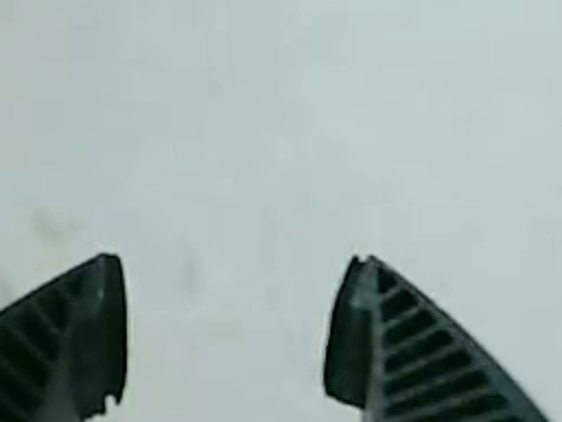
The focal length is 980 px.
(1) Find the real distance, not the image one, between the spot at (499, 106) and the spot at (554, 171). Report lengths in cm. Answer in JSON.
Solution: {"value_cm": 3.3}
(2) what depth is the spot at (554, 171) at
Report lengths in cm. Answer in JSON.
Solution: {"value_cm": 33.0}
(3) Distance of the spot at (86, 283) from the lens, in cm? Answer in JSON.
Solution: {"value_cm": 12.7}
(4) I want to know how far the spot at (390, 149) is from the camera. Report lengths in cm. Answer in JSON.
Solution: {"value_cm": 32.2}
